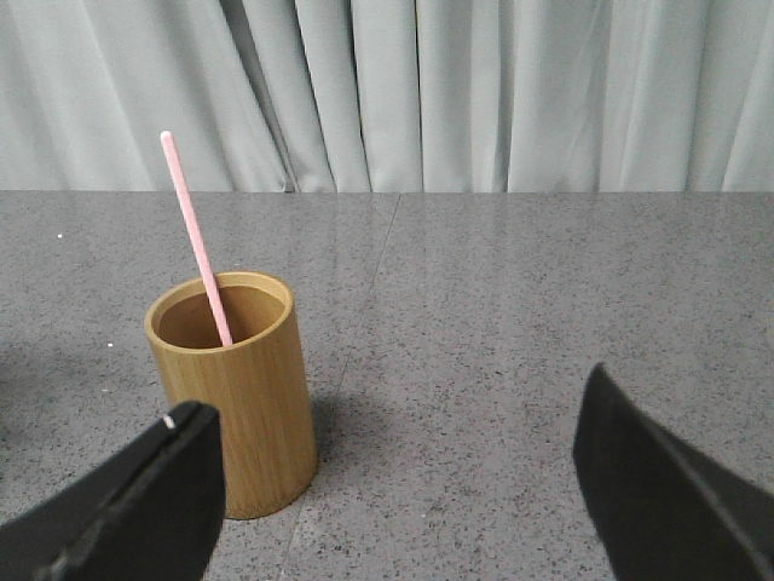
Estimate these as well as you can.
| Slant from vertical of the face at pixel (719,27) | 1 deg |
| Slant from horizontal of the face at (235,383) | 89 deg |
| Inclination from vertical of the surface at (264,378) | 1 deg |
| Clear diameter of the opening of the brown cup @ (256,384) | 0.078 m |
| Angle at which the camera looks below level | 32 deg |
